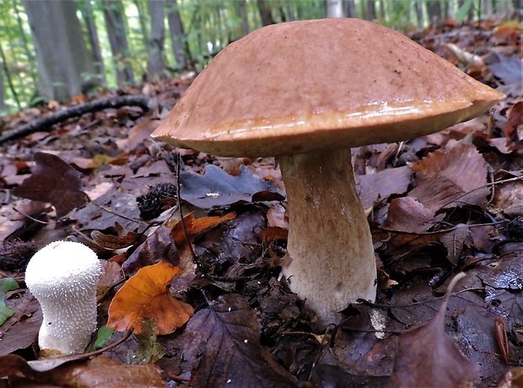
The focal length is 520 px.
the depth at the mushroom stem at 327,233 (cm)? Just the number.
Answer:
25.4
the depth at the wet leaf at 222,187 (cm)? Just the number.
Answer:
37.2
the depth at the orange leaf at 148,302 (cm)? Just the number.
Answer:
25.6
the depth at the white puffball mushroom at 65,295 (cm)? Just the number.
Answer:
24.0
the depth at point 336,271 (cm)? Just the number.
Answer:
25.5
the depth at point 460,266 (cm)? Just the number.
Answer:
27.7
